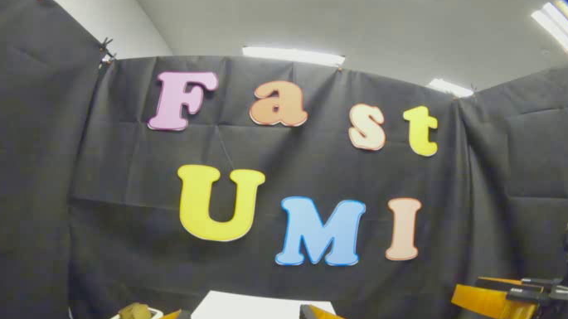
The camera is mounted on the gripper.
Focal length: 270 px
The spot at 186,194 is it farther from camera than the spot at 259,16?
no

The spot at 313,294 is it farther from camera than the spot at 313,101?
no

The spot at 234,193 is it farther from camera than the spot at 332,25?
no

Is the spot at 362,255 in excess of 50 cm from the lens?
yes

What distance is there between the spot at 332,25 and the spot at 186,194?
~239.1 cm

I want to know how far the spot at 313,294 is from the spot at 259,16.
~271.0 cm

